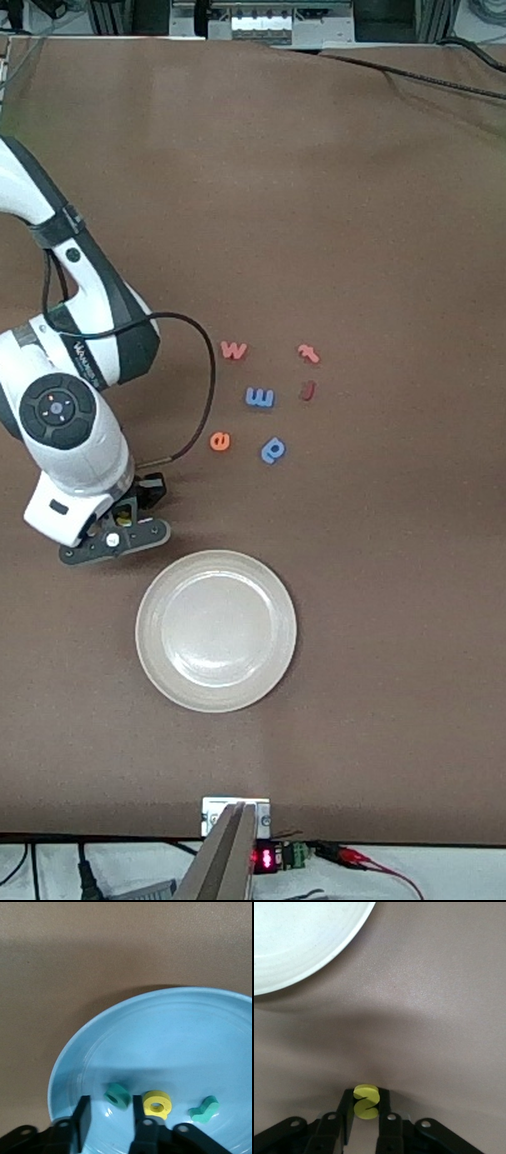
Under 18 cm from my fingertips to the blue plate at (206, 1038)? True or false? true
